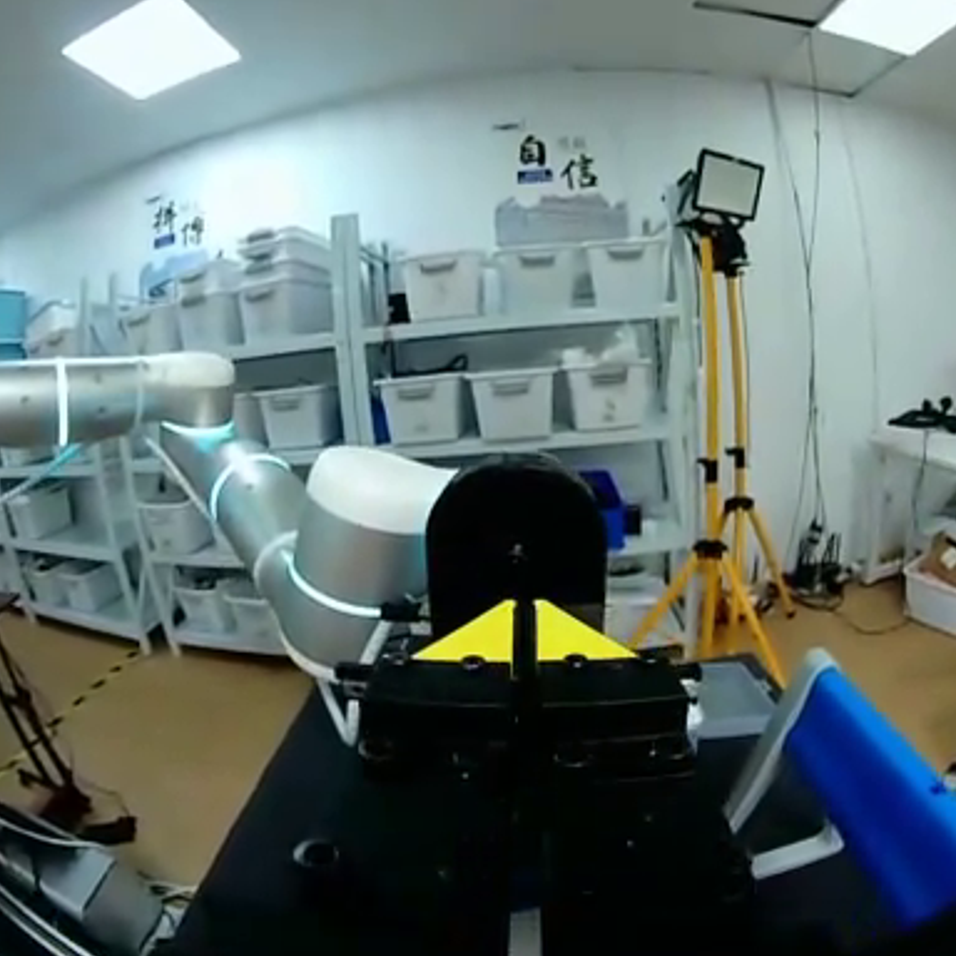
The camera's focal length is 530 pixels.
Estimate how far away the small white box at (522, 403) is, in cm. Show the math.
True size ≈ 24.4 cm
Opposite edges: (476, 407), (551, 402)
Size in the image = sqrt((551 - 476)^2 + (407 - 402)^2) = 75 px
Distance = focal length * true size / size in the image = 530 * 24.4 / 75 = 172.4 cm
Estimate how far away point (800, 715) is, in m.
0.276
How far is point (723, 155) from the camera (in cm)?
138.3
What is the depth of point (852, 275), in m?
2.270
